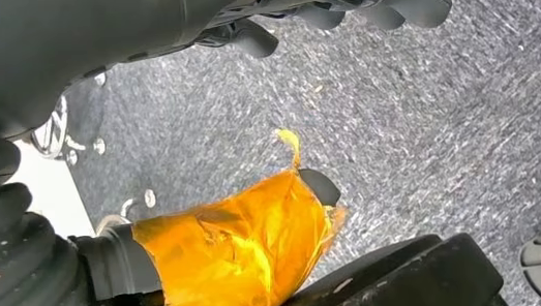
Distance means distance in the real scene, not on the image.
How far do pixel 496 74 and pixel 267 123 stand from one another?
446mm

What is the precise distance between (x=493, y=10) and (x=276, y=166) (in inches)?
18.46

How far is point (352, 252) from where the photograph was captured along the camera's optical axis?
73.3 cm

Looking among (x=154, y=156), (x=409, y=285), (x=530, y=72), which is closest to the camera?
(x=409, y=285)

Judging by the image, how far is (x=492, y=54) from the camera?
0.57 m

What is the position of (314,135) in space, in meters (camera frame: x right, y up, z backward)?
(0.081, 0.030, -0.794)

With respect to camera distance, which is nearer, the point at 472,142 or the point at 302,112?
the point at 472,142

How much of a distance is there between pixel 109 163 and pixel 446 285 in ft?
4.45

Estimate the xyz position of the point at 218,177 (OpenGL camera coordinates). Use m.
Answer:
(-0.108, -0.053, -0.992)

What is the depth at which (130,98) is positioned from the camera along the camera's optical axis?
1.27m

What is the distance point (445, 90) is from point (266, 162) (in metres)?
0.39

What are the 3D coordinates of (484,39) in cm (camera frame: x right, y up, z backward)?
(29.3, 15.5, -57.4)

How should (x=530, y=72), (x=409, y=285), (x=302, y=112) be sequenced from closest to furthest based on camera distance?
(x=409, y=285)
(x=530, y=72)
(x=302, y=112)

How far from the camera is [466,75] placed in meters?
0.59

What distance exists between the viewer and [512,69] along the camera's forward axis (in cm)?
54.8

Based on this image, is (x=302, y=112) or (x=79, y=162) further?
(x=79, y=162)

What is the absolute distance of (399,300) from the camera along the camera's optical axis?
86 mm

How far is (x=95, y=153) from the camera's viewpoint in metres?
1.42

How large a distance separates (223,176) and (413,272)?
896mm

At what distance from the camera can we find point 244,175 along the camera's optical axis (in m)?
0.93

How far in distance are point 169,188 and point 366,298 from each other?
3.534 feet

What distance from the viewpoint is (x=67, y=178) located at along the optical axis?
1482 millimetres

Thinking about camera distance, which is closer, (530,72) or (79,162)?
(530,72)
